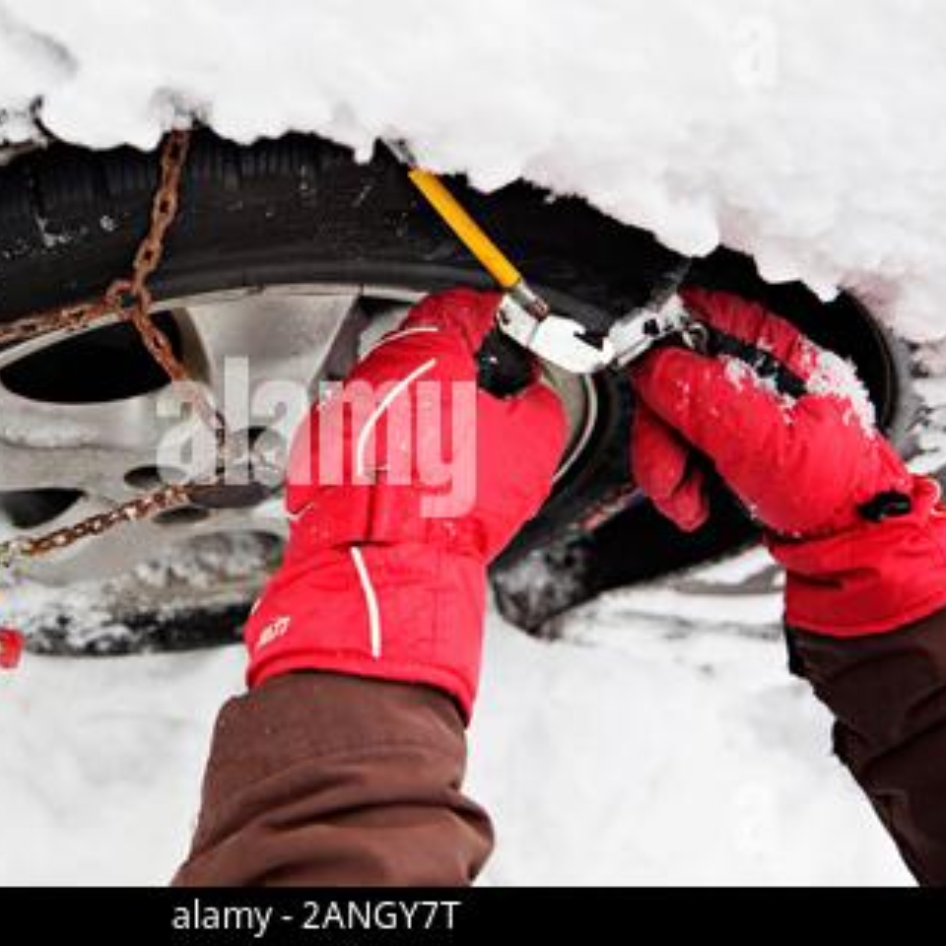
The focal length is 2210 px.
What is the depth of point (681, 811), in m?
1.809
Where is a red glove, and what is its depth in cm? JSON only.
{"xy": [406, 509], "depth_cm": 118.7}
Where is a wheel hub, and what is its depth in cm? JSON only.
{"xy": [131, 424], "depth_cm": 144.2}
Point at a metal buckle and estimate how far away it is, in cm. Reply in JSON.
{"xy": [554, 338], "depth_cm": 121.7}
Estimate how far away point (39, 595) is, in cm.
161.0
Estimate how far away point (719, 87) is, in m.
1.099
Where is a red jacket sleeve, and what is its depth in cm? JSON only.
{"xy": [338, 787], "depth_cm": 107.2}
